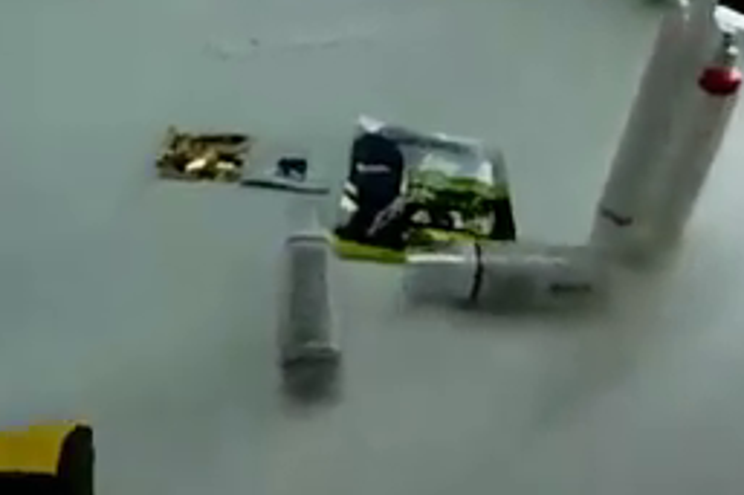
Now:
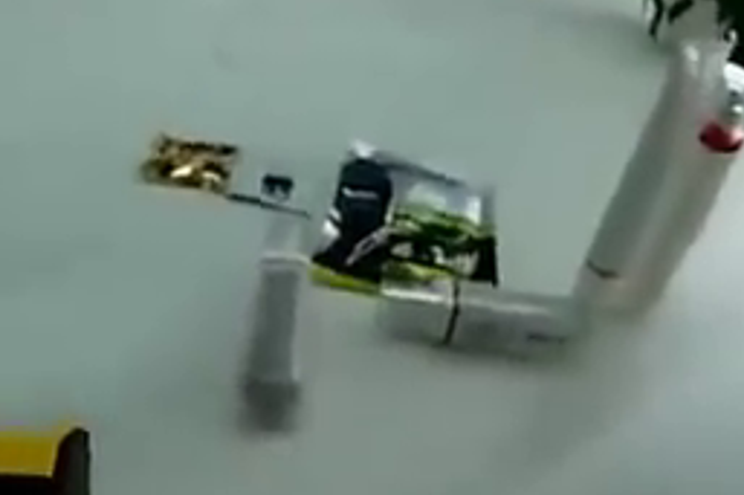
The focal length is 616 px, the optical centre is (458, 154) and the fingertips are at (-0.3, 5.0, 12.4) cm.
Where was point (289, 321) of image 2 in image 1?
[321, 295]
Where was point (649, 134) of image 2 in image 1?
[650, 83]
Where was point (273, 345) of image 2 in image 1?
[308, 320]
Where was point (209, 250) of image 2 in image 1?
[232, 237]
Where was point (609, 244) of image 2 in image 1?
[621, 192]
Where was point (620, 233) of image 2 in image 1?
[632, 180]
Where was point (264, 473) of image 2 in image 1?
[295, 451]
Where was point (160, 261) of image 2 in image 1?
[185, 254]
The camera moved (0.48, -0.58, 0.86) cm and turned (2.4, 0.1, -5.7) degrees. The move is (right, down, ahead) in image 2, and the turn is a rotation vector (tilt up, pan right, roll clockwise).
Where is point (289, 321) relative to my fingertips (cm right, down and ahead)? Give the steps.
Same point in image 1: (321, 295)
Lens distortion: too large to triangulate
Estimated depth ≈ 27.8 cm
Right of the camera ≈ -8.1 cm
Down from the camera ≈ 8.0 cm
Offset = (right, down, depth) - fingertips = (-8.1, 8.0, 27.8) - (-0.3, 5.0, 12.4) = (-7.8, 3.0, 15.4) cm
Would closing now pinch that exact spot? no
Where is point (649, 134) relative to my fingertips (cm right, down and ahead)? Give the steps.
Same point in image 1: (650, 83)
Lens distortion: small
Corrected for the turn = (650, 83) rotated by (-2.4, -0.1, 5.7) degrees = (653, 128)
Shift in y = 128 - 134 = -6 px, too small to triangulate
Estimated depth ≈ 33.1 cm
Right of the camera ≈ 10.7 cm
Down from the camera ≈ -1.1 cm
Offset = (right, down, depth) - fingertips = (10.7, -1.1, 33.1) - (-0.3, 5.0, 12.4) = (11.0, -6.1, 20.7) cm
Would closing now pinch that exact spot? no
